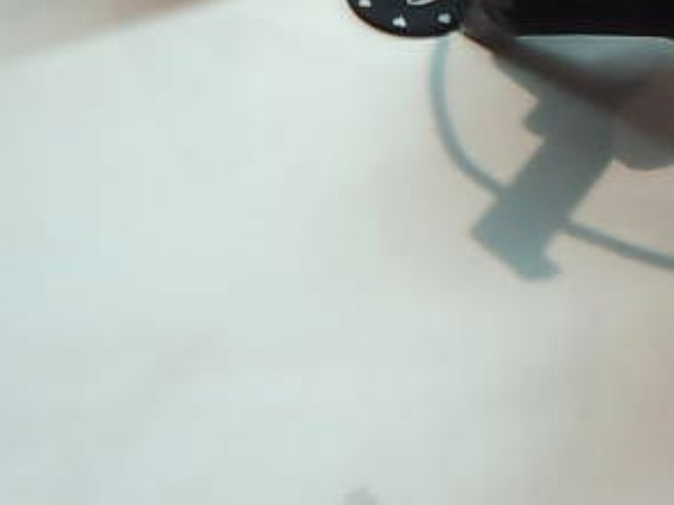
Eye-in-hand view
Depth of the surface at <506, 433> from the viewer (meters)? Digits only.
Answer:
0.210
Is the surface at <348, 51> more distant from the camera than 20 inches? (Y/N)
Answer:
N
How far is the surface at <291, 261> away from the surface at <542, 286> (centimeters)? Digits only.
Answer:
5.6
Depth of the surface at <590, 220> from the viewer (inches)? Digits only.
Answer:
9.3
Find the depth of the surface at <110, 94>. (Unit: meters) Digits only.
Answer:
0.266
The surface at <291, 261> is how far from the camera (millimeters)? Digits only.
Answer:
235
